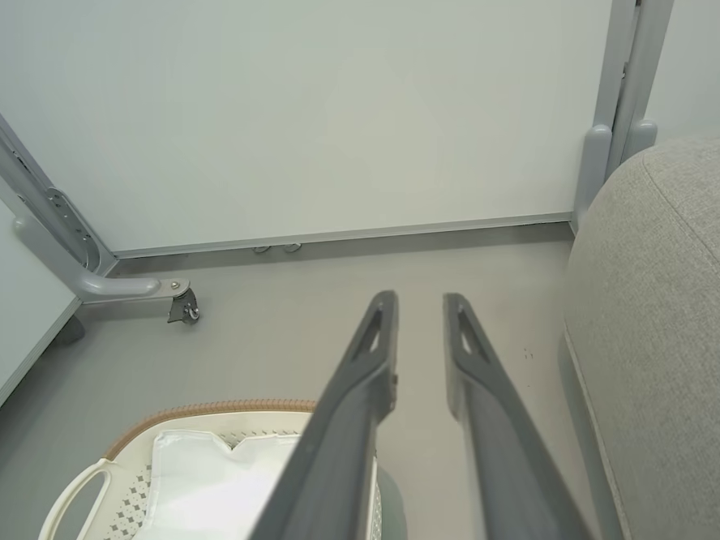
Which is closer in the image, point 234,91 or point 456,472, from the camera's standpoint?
point 456,472

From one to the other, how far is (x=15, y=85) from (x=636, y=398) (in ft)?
3.009

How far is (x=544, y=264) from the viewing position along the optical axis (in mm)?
692

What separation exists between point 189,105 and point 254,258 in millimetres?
342

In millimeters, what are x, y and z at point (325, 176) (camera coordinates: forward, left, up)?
(695, 57, 161)

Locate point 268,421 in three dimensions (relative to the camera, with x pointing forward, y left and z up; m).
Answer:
(0.451, 0.099, -0.167)

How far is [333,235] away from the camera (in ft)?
2.554

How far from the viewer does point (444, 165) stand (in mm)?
649

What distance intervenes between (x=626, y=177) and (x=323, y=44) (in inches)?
16.91

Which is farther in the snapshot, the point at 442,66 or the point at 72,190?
the point at 72,190

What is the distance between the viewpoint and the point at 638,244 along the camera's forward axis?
0.973ft

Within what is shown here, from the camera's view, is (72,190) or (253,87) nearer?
(253,87)

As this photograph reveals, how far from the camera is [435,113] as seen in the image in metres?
0.595

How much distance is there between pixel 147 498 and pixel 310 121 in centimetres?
54.1

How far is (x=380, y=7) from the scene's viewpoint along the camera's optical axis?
51.5cm

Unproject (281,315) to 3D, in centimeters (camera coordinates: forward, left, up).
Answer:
(74.6, 14.0, -8.4)

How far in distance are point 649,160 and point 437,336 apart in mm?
389

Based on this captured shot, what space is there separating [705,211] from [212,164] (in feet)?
2.245

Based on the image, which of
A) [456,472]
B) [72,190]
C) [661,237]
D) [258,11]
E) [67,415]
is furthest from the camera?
[72,190]

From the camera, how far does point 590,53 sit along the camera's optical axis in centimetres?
51.0

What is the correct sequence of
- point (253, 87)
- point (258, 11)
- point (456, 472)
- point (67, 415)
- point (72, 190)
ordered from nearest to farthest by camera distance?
point (456, 472)
point (258, 11)
point (253, 87)
point (67, 415)
point (72, 190)

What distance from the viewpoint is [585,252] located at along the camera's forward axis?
0.380 metres

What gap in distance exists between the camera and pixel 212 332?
755 millimetres
